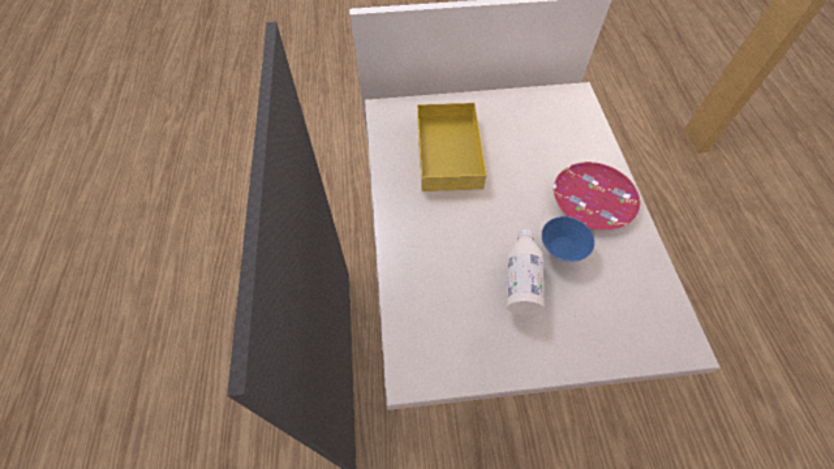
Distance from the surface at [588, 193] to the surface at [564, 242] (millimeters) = 139
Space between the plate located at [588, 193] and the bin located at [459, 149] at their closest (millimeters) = 139
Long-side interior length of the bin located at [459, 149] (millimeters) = 205
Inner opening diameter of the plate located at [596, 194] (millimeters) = 164
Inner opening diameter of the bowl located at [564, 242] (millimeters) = 95
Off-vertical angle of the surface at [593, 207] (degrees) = 90
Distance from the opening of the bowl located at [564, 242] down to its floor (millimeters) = 33
